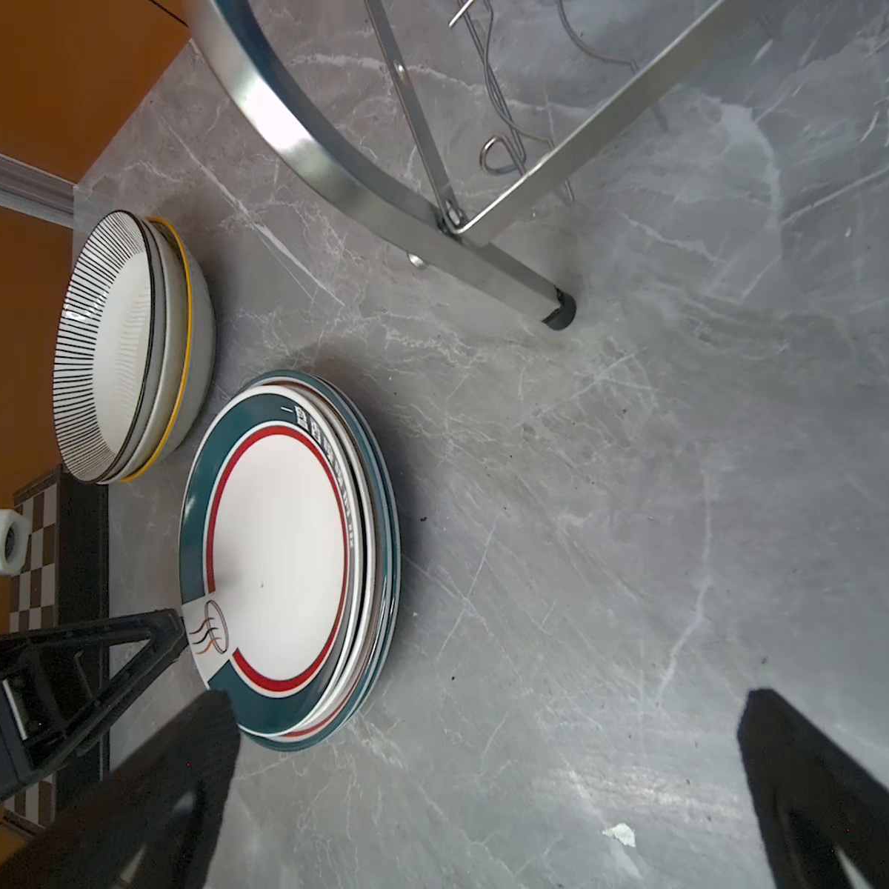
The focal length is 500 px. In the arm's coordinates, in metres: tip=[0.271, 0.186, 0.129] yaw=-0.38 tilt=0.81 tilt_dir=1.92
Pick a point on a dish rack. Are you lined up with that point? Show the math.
Dish rack: pixel (445, 235)
Where the gripper would land if it went straight down: (677, 605)
Offset right in the image ≈ -0.044 m
Offset up in the image ≈ 0.115 m
Image right, in the arm's axes = (cos(yaw), sin(yaw)) = (cos(-0.38), sin(-0.38)) = (0.929, -0.371)
Image up, in the arm's axes = (-sin(yaw), cos(yaw)) = (0.371, 0.929)
Move = offset right × image right + offset up × image up = -0.044 × (0.929, -0.371) + 0.115 × (0.371, 0.929) = (0.002, 0.123) m
New position = tip + move = (0.271, 0.186) + (0.002, 0.123) = (0.273, 0.309) m
Length of the move = √(0.002² + 0.123²) = 0.123 m
Lined up (within 0.02 m)? 0.123 ≥ 0.02, so no
